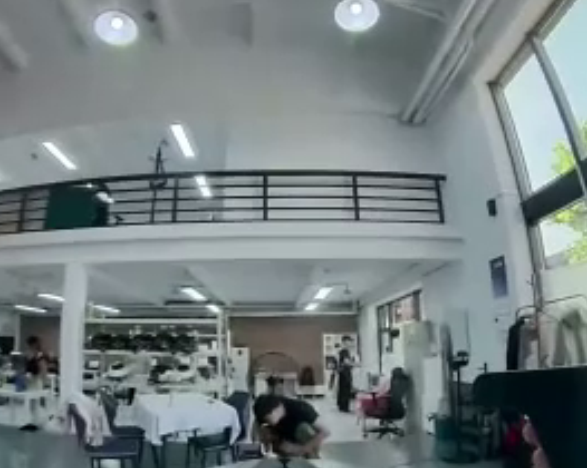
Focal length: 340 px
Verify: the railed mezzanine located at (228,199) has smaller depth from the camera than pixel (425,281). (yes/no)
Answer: Yes.
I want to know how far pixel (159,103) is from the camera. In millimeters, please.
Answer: About 5302mm.
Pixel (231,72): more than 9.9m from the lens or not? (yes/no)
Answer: No.
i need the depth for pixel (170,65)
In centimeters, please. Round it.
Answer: About 533cm.
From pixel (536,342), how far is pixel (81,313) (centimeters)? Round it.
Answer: About 516cm.
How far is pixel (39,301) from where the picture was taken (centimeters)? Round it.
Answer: About 561cm.
